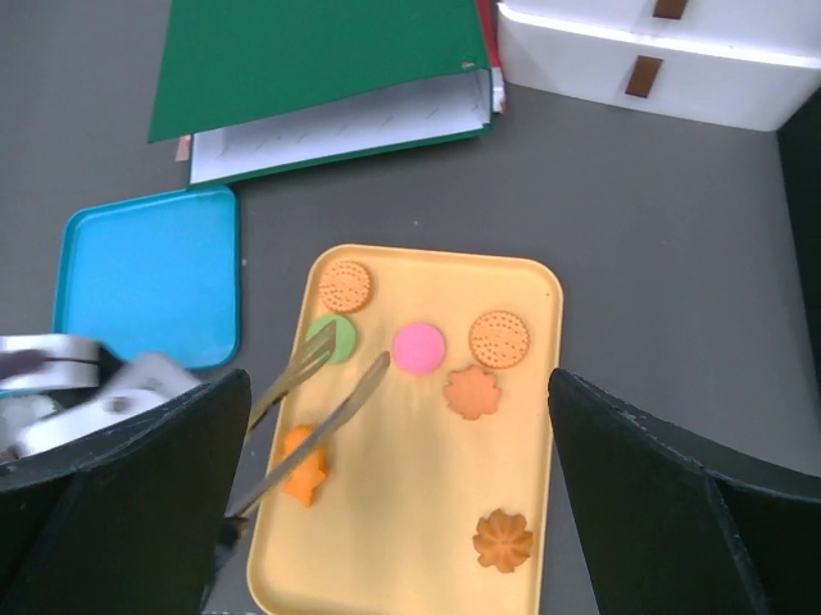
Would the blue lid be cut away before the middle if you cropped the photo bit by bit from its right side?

no

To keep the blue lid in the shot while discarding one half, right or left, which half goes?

right

